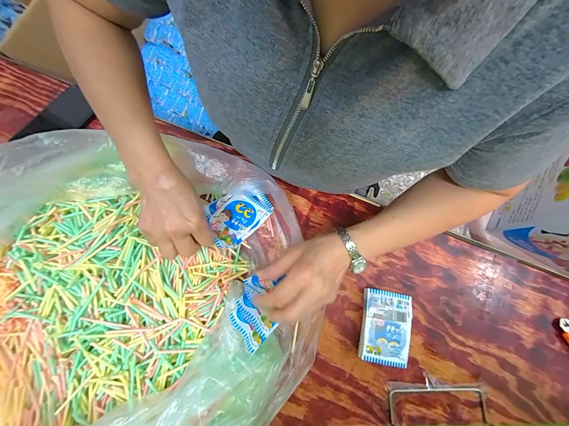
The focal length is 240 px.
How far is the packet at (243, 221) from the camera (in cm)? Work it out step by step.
Opposite edges: (204, 210), (273, 210)
True span ~ 11.3 cm
Span in pixels = 273 - 204 = 69 px
Depth = focal length * true span / span in pixels = 240 * 11.3 / 69 = 39.3 cm
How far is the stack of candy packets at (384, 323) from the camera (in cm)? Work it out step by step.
Opposite edges: (390, 291), (383, 365)
True span ~ 11.9 cm
Span in pixels = sqrt((390 - 383)**2 + (365 - 291)**2) = 74 px
Depth = focal length * true span / span in pixels = 240 * 11.9 / 74 = 38.6 cm
